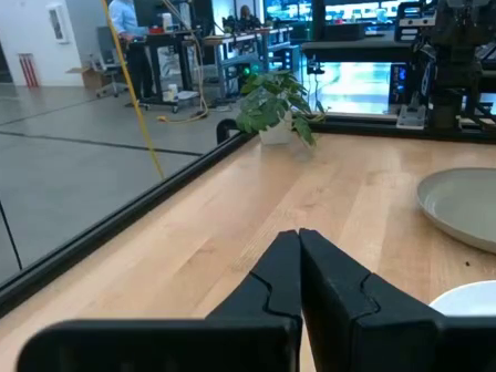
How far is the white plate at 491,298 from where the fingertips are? That's about 26.3 cm.
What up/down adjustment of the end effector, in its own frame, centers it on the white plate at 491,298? It's 13.6 cm down in the gripper's frame.
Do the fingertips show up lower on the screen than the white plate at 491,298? No.
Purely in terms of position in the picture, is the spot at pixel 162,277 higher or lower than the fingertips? In the picture, the spot at pixel 162,277 appears lower than the fingertips.
